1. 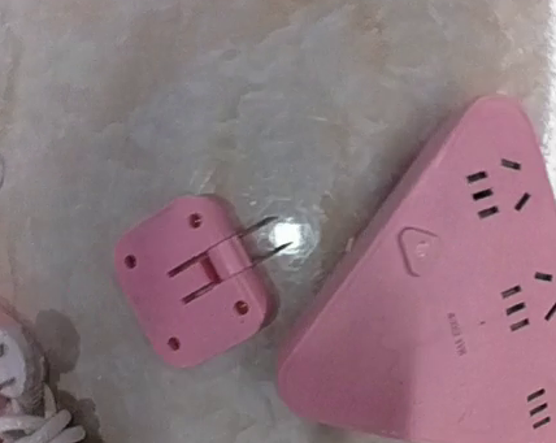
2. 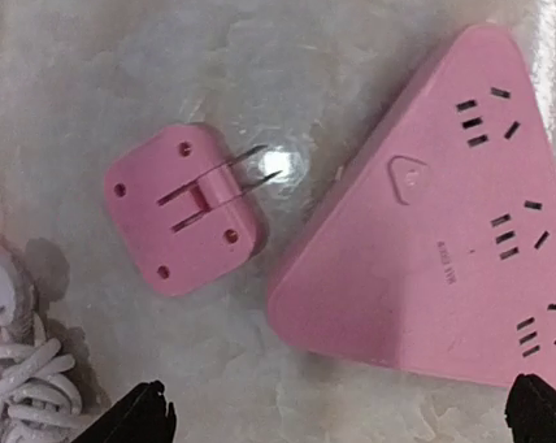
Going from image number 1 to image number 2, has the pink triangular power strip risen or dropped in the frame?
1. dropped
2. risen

2

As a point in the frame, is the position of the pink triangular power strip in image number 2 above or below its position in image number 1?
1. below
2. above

2

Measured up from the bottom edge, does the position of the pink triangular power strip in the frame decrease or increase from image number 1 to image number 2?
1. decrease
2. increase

2

